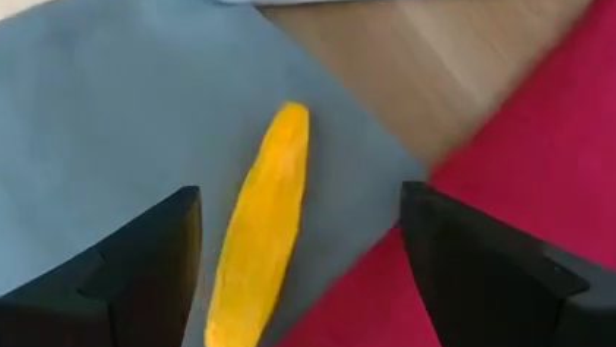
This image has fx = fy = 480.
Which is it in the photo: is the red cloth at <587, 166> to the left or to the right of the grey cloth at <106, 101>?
right
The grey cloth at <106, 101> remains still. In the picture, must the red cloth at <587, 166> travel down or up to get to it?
up
